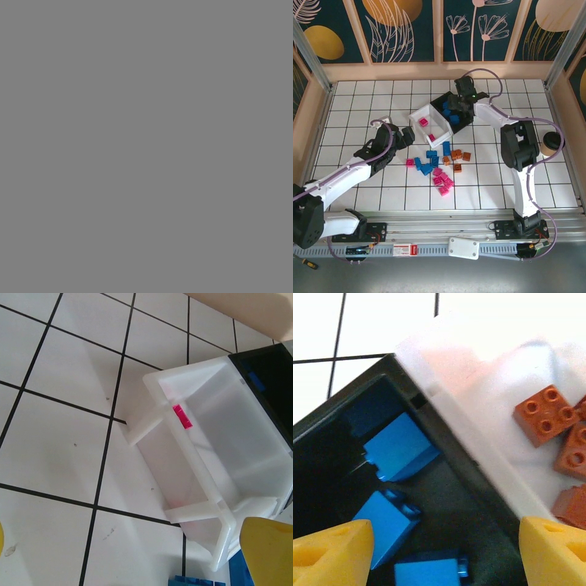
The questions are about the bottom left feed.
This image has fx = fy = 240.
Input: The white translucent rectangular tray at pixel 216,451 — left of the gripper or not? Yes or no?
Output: No.
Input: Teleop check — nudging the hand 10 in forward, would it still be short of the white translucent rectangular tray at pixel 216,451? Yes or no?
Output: No.
